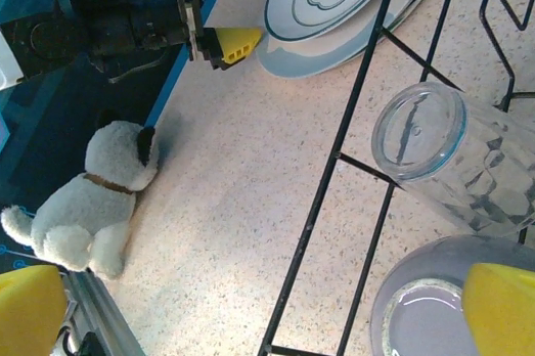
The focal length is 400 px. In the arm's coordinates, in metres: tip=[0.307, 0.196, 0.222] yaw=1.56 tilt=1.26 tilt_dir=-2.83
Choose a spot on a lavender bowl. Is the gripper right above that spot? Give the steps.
Lavender bowl: at (418, 322)
Going straight down, the gripper lands at: (472, 352)
Error right in the image ≈ -0.020 m
Error up in the image ≈ 0.015 m
Image right, in the arm's axes = (cos(yaw), sin(yaw)) = (cos(1.56), sin(1.56)) = (0.011, 1.000)
Image up, in the arm's axes = (-sin(yaw), cos(yaw)) = (-1.000, 0.011)
Move = error right × image right + error up × image up = -0.020 × (0.011, 1.000) + 0.015 × (-1.000, 0.011) = (-0.015, -0.020) m
Target = tip + move = (0.307, 0.196) + (-0.015, -0.020) = (0.292, 0.176) m
Distance to move = √((-0.015)² + (-0.020)²) = 0.025 m
Lined up (within 0.02 m)? 0.025 ≥ 0.02, so no
